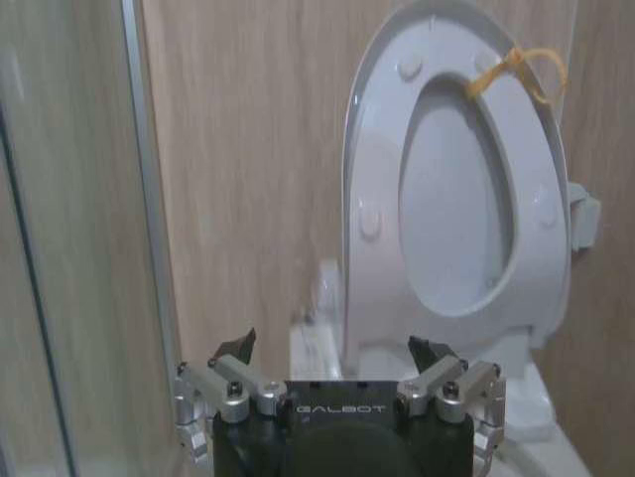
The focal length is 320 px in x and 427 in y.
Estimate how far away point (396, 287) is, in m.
0.53
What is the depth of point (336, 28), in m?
0.77
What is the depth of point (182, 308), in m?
0.85
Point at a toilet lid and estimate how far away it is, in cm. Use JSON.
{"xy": [457, 258], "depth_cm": 59.7}
